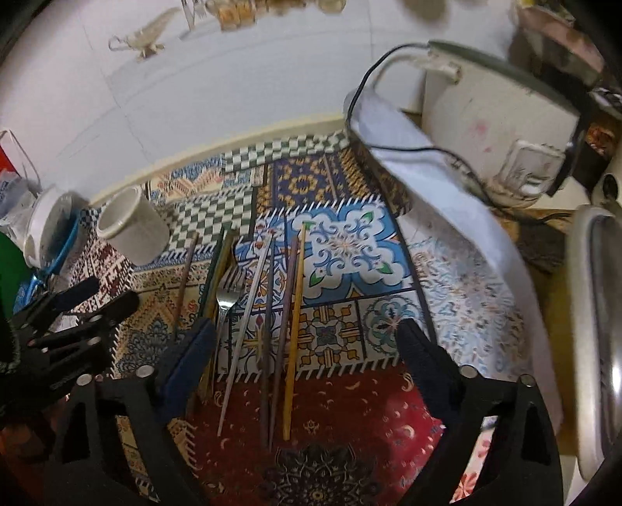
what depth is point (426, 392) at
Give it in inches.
~2.9 inches
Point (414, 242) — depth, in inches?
~10.0 inches
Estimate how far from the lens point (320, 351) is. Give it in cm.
~21.0 centimeters
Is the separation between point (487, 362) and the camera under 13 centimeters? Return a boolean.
False
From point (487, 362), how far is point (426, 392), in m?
~0.162 meters
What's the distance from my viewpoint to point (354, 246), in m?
~0.266 meters
